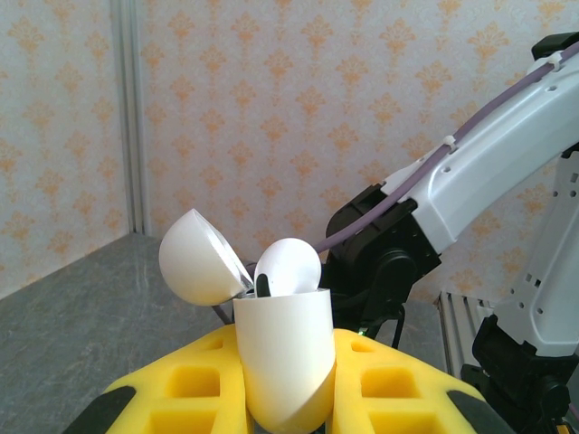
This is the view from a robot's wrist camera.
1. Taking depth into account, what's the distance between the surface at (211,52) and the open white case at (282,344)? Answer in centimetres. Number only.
75.3
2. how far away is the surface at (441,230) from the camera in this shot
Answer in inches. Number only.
10.2
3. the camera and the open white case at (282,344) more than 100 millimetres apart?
No.
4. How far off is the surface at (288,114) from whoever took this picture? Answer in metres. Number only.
0.706
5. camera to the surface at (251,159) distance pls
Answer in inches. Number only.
30.0
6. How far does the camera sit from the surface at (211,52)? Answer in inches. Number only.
28.1
